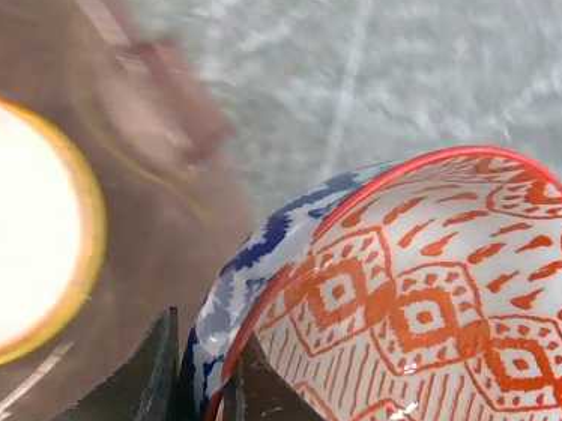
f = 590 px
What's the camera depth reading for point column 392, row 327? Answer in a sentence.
It's 18.0 cm away.
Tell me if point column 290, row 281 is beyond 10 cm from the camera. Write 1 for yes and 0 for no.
1
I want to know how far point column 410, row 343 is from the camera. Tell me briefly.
Roughly 18.2 cm.
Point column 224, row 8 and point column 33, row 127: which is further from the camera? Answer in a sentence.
Point column 224, row 8 is further.
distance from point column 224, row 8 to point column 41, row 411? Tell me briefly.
About 28.1 cm apart.
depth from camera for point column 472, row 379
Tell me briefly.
Estimated at 17.7 cm.
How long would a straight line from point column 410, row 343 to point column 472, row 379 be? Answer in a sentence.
They're about 2.1 cm apart.
